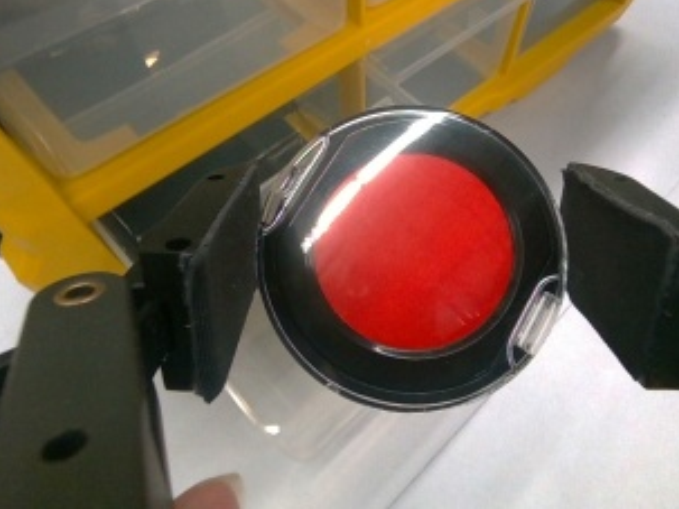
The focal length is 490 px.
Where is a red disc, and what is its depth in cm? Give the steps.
Pixel: (413, 245)
Endpoints: (345, 183), (482, 321)
Span in the image = sqrt((482 - 345)^2 + (321 - 183)^2) = 194 px
Actual span: about 3.6 cm
Depth = focal length * actual span / span in the image = 490 * 3.6 / 194 = 9.1 cm
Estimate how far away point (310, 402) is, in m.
0.233
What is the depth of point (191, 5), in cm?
13.8
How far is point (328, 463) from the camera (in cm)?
22.0
